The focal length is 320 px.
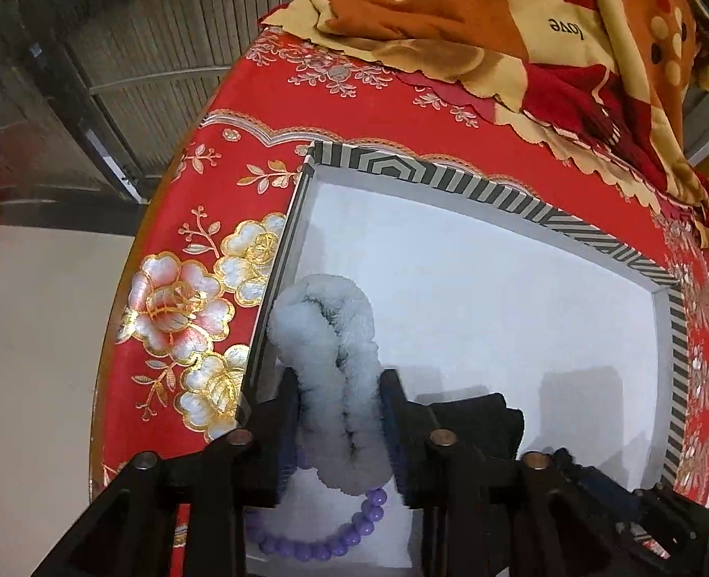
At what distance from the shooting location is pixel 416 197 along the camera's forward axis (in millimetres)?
181

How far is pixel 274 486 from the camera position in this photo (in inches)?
2.40

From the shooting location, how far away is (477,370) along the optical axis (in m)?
0.160

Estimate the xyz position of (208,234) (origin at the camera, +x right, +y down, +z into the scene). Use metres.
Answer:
(-0.081, -0.031, 0.162)

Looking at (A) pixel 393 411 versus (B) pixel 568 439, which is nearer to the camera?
(A) pixel 393 411

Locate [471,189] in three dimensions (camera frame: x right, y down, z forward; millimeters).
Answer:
(67, -57, 166)

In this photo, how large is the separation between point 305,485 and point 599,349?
0.700ft

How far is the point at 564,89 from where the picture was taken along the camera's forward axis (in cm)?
22.5

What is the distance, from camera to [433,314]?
167mm

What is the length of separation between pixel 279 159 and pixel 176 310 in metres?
0.114

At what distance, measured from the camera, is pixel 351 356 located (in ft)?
0.370

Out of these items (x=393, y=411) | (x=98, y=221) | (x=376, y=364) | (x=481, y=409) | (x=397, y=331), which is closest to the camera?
(x=393, y=411)

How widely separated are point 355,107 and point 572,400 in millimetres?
259

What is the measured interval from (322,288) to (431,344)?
0.073 metres

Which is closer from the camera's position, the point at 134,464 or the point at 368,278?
the point at 134,464

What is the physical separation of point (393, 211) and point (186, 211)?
0.395 feet

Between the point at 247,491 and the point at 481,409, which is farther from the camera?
the point at 481,409

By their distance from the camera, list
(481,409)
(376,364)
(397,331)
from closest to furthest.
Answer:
(376,364) < (481,409) < (397,331)

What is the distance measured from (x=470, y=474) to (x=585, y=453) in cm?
17.6

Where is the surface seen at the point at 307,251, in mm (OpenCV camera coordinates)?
(-25, -20, 169)

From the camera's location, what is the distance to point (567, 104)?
0.230 meters

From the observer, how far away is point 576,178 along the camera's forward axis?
8.99 inches

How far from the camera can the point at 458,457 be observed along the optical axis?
0.217 ft
